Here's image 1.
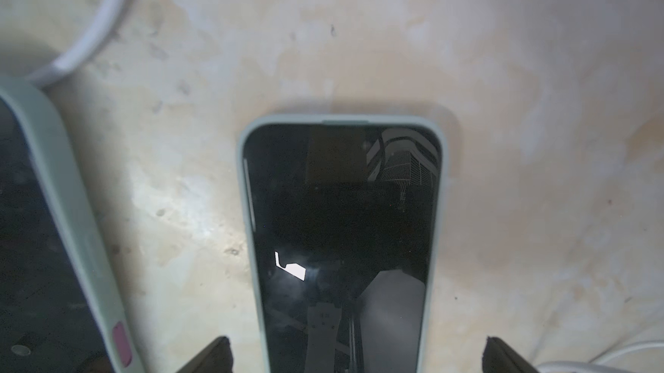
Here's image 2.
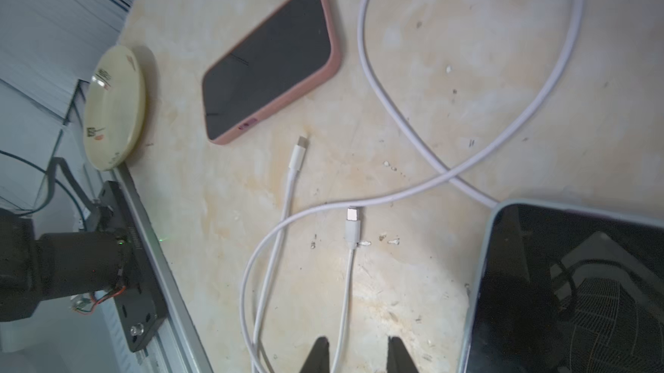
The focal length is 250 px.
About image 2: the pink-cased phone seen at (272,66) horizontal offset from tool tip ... 0.074m left.
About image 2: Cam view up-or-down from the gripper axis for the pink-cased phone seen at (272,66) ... Up.
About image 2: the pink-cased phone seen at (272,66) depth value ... 0.209m.
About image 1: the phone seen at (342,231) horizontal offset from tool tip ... 0.008m left.
